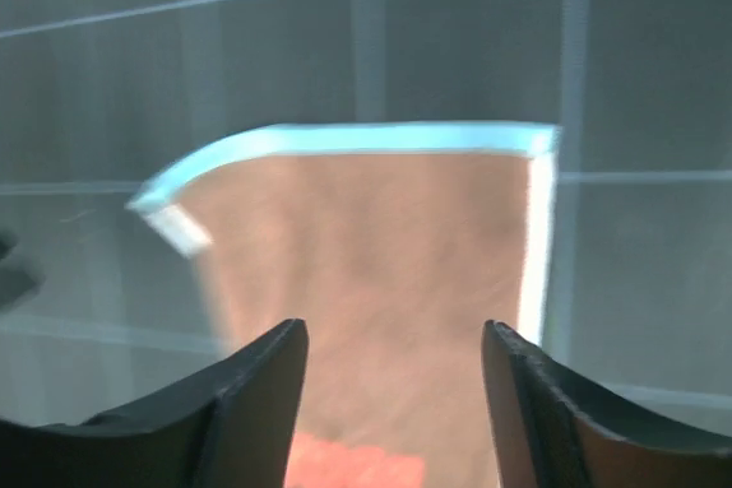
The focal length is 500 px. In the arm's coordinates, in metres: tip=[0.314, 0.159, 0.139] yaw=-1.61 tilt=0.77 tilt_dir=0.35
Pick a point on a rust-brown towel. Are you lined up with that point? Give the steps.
Rust-brown towel: pixel (397, 236)
Where the gripper would land if it went straight down: (478, 269)
Error right in the picture ≈ -0.046 m
Error up in the picture ≈ 0.016 m
Picture right, in the arm's axes = (cos(yaw), sin(yaw)) = (cos(-1.61), sin(-1.61)) = (-0.039, -0.999)
Picture up, in the arm's axes = (-sin(yaw), cos(yaw)) = (0.999, -0.039)
Move = error right × picture right + error up × picture up = -0.046 × (-0.039, -0.999) + 0.016 × (0.999, -0.039) = (0.018, 0.045) m
Target = tip + move = (0.314, 0.159) + (0.018, 0.045) = (0.332, 0.204) m
Distance to move = √(0.018² + 0.045²) = 0.048 m
Lined up (within 0.02 m)? 0.048 ≥ 0.02, so no
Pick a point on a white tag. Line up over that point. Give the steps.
White tag: pixel (171, 222)
Where the gripper would land if it went straight down: (478, 269)
Error right in the picture ≈ -0.200 m
Error up in the picture ≈ 0.020 m
Picture right, in the arm's axes = (cos(yaw), sin(yaw)) = (cos(-1.61), sin(-1.61)) = (-0.039, -0.999)
Picture up, in the arm's axes = (-sin(yaw), cos(yaw)) = (0.999, -0.039)
Move = error right × picture right + error up × picture up = -0.200 × (-0.039, -0.999) + 0.020 × (0.999, -0.039) = (0.028, 0.199) m
Target = tip + move = (0.314, 0.159) + (0.028, 0.199) = (0.342, 0.358) m
Distance to move = √(0.028² + 0.199²) = 0.201 m
Lined up already (within 0.02 m)? 0.201 ≥ 0.02, so no
